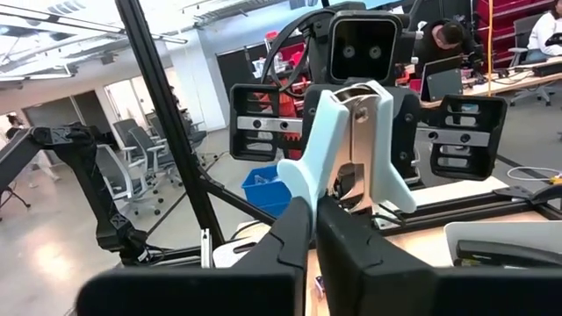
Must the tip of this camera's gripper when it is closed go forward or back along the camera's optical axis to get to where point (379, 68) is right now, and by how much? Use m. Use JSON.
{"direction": "forward", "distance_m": 0.103}

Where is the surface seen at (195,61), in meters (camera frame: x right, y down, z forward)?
(-1.454, -1.644, 4.746)

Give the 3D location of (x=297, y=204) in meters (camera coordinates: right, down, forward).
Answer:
(0.005, 0.015, 0.097)

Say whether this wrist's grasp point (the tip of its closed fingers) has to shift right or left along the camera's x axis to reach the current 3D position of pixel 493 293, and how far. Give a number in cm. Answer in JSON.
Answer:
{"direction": "right", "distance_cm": 1.6}

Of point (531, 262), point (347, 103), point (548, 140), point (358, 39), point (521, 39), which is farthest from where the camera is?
point (521, 39)

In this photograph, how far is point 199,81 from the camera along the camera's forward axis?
15.786 feet

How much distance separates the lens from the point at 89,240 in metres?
3.057

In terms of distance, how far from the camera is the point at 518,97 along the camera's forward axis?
3.967 m

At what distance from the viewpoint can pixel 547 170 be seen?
223.1cm

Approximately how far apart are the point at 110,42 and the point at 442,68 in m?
4.723

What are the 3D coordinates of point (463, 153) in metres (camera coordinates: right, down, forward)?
(0.129, -0.005, 0.201)

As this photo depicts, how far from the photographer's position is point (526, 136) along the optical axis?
288.3 centimetres

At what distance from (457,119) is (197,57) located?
5.086 metres

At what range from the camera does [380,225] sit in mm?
674

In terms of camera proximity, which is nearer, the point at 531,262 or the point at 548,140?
the point at 531,262

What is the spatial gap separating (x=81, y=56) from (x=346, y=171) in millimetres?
5614

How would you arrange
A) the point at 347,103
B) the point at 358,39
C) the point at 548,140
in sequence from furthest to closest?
1. the point at 548,140
2. the point at 358,39
3. the point at 347,103

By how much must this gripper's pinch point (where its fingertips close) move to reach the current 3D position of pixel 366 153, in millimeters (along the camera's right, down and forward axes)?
(24, -21, 8)

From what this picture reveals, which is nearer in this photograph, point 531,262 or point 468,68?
point 531,262

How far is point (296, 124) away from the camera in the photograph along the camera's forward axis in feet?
0.699

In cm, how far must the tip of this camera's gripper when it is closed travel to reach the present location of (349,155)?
2.7

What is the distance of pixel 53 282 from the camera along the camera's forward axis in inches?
96.78

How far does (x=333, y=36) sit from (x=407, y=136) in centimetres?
9.1

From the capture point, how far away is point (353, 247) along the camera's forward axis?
6.6 centimetres

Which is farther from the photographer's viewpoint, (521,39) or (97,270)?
(521,39)

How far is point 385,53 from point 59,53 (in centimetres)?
567.7

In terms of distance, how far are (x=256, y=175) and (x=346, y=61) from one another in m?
2.531
